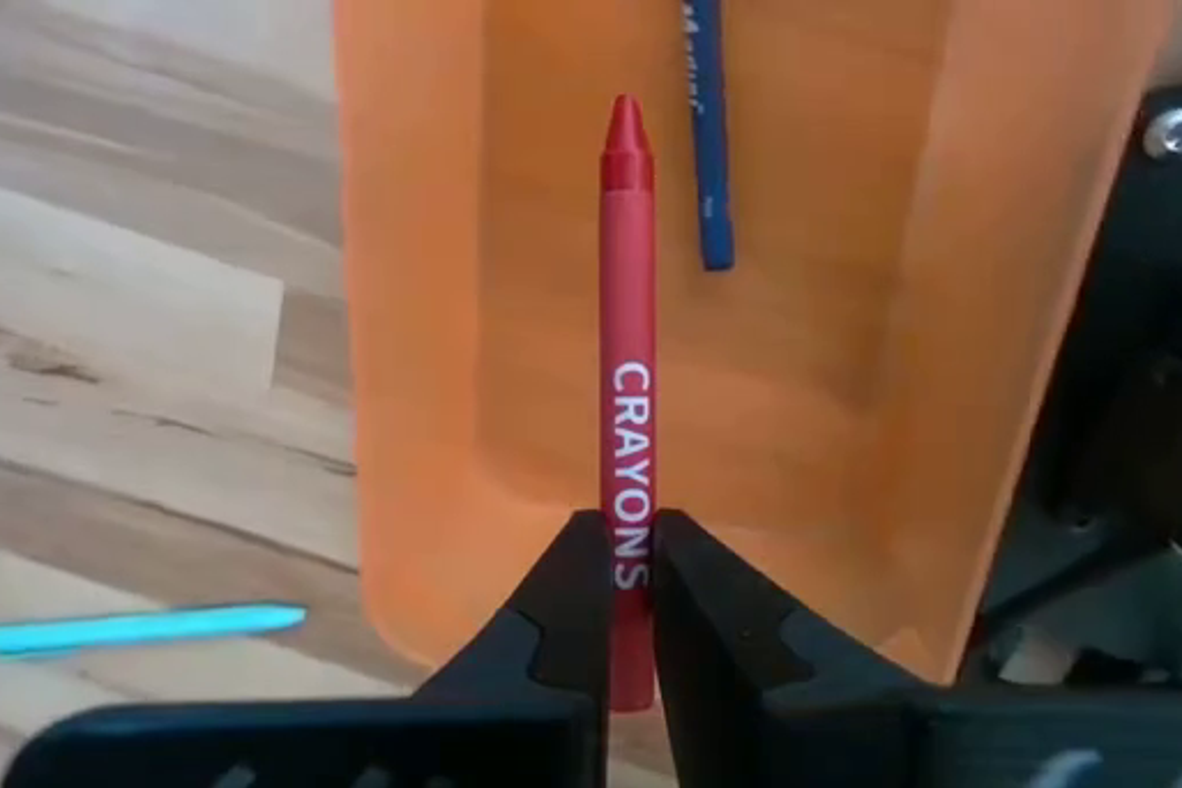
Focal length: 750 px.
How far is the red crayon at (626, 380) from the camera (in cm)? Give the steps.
Real size: about 7.8 cm
Endpoints: (626, 97), (626, 710)
Size in the image = 710 - 97 = 613 px
Distance = focal length * real size / size in the image = 750 * 7.8 / 613 = 9.5 cm
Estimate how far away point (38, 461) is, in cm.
24.7
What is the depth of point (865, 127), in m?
0.17
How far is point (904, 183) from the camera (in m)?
0.18
